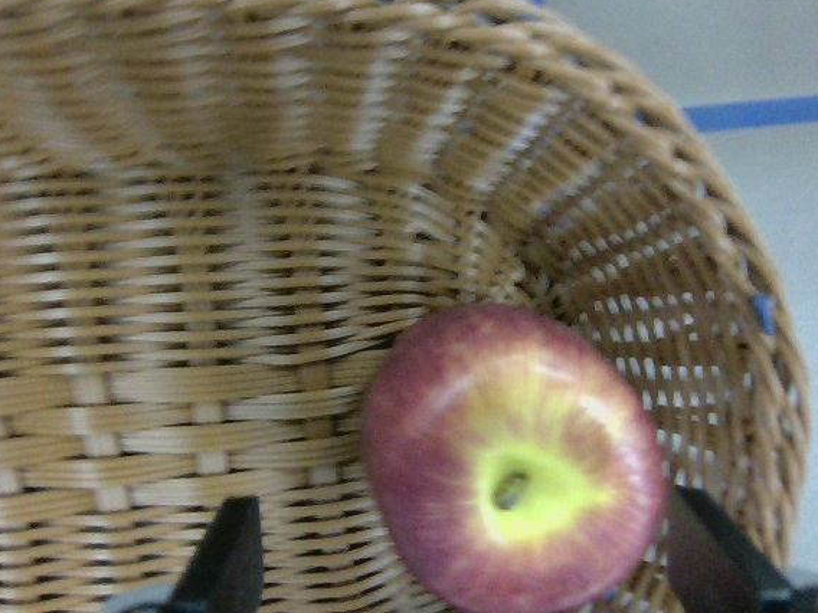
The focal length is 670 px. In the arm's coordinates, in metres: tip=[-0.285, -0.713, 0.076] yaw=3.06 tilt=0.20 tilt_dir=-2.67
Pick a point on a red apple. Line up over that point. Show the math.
Red apple: at (514, 461)
Spot straight below the gripper: (456, 503)
Gap right in the image ≈ 0.014 m
Gap up in the image ≈ 0.009 m
Image right, in the arm's axes = (cos(yaw), sin(yaw)) = (cos(3.06), sin(3.06)) = (-0.997, 0.082)
Image up, in the arm's axes = (-sin(yaw), cos(yaw)) = (-0.082, -0.997)
Move = gap right * image right + gap up * image up = 0.014 * (-0.997, 0.082) + 0.009 * (-0.082, -0.997) = (-0.015, -0.008) m
Goal = tip + move = (-0.285, -0.713) + (-0.015, -0.008) = (-0.300, -0.721) m
Length of the move = sqrt((-0.015)^2 + (-0.008)^2) = 0.017 m
Lined up before moving (within 0.02 m)? 0.017 < 0.02, so yes
